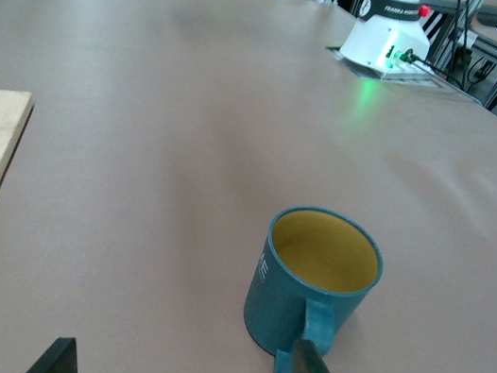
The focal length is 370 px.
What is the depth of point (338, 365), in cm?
28.5
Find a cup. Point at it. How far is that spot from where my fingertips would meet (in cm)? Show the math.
Where the fingertips would meet: at (185, 346), depth ≈ 16.4 cm
Cup: at (320, 262), depth ≈ 29.5 cm
Forward = object depth − fingertip depth = 29.5 − 16.4 = 13.1 cm
Right of the fingertips ≈ 10.0 cm
Down from the fingertips ≈ -1.8 cm
Straight-line distance = √(forward² + right² + down²) = √(13.1² + 10.0² + (-1.8)²) = 16.6 cm
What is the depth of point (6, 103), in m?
0.466
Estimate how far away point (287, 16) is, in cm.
112.2
